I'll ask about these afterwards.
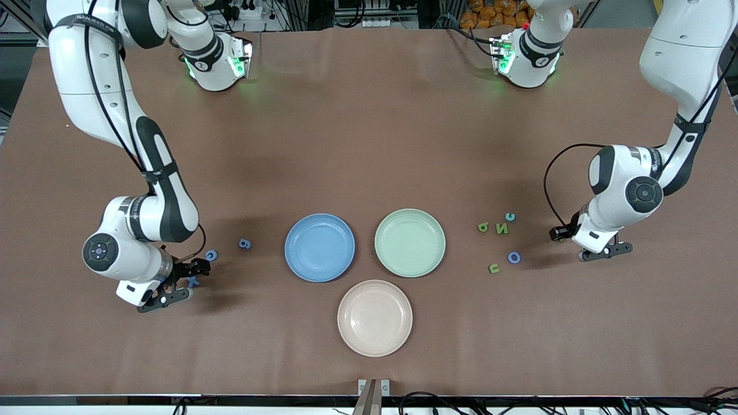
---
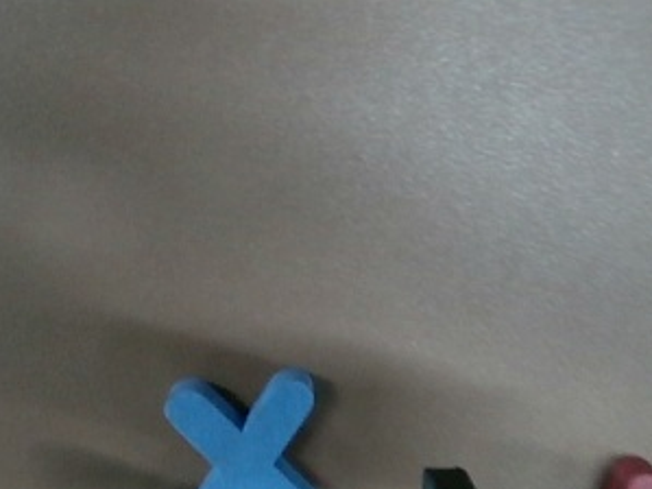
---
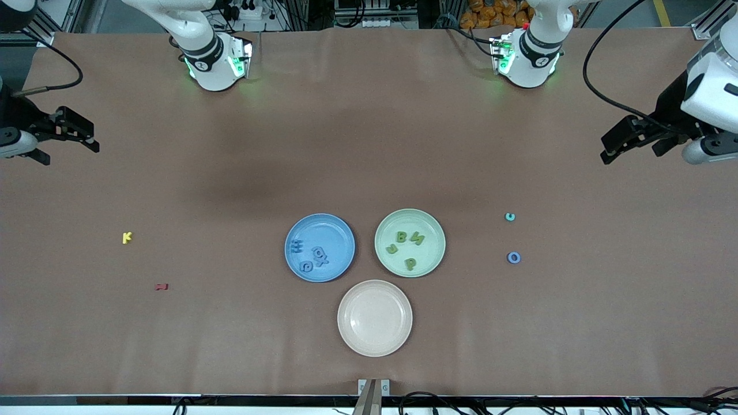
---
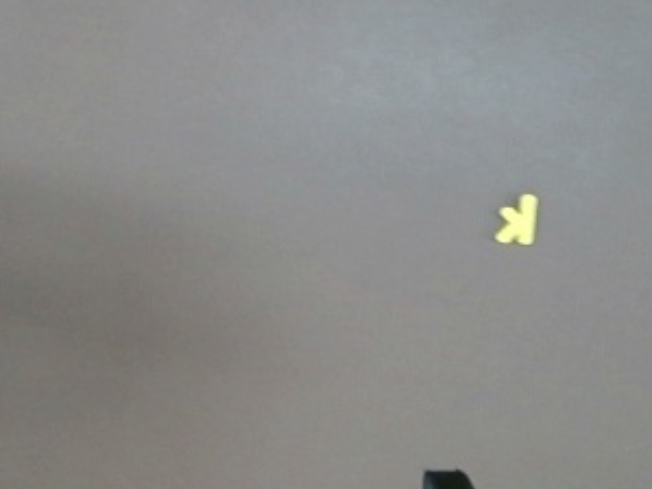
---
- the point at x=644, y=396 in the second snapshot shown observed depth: 7.0 in
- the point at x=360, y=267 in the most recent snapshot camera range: 22.8 in
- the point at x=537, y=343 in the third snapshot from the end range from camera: 6.9 in
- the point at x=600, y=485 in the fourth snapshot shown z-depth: 24.0 in
